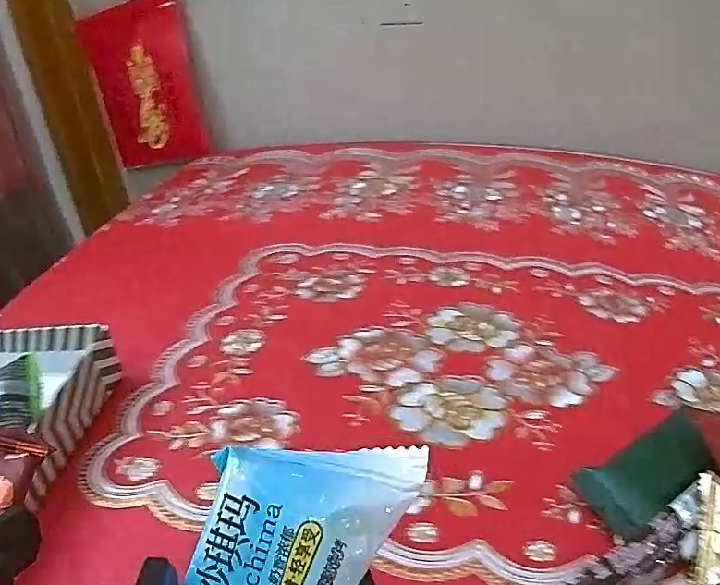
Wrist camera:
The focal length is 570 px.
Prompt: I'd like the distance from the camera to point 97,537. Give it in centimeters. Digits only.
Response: 22.4

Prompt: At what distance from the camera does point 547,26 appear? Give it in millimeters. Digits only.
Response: 598

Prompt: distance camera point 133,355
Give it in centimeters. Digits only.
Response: 35.4

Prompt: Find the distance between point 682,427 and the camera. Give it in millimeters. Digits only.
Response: 251

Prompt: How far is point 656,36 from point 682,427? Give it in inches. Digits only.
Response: 20.6

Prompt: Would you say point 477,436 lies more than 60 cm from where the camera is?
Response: no

